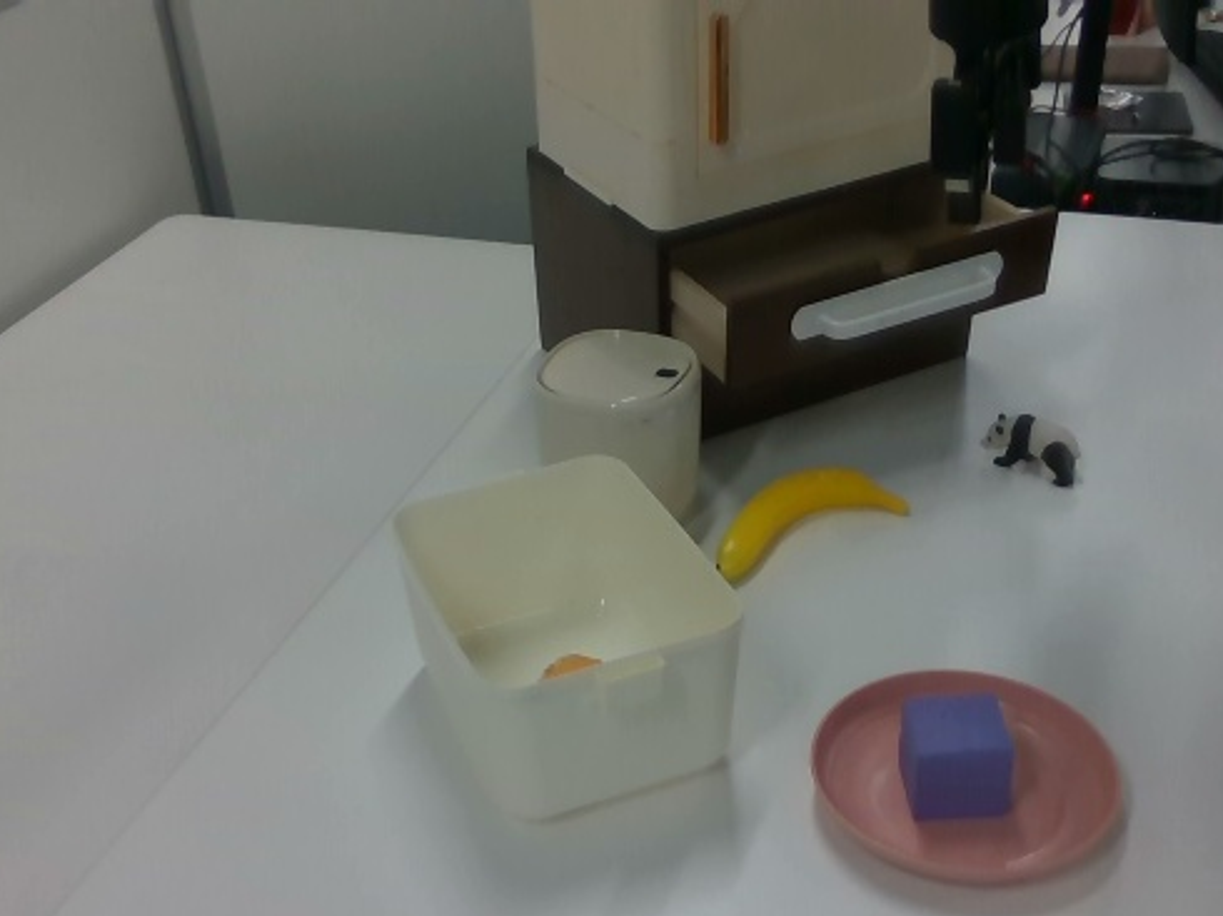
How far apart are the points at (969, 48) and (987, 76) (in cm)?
2.1
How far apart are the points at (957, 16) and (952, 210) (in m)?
0.124
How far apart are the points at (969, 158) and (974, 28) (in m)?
0.078
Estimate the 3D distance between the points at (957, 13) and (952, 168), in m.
0.093
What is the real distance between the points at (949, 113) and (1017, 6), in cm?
7.3
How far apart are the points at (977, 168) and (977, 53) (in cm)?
7.1
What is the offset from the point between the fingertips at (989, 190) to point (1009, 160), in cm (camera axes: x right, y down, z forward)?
2.1, -2.8, 2.5
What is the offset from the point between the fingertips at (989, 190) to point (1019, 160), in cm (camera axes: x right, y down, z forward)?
2.7, -2.7, 2.2
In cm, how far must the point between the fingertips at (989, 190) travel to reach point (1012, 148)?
4.5
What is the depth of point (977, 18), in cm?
95.0
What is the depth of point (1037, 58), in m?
1.048
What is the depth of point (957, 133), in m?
0.967
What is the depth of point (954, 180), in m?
1.004
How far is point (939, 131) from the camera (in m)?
0.972
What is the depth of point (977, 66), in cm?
96.7
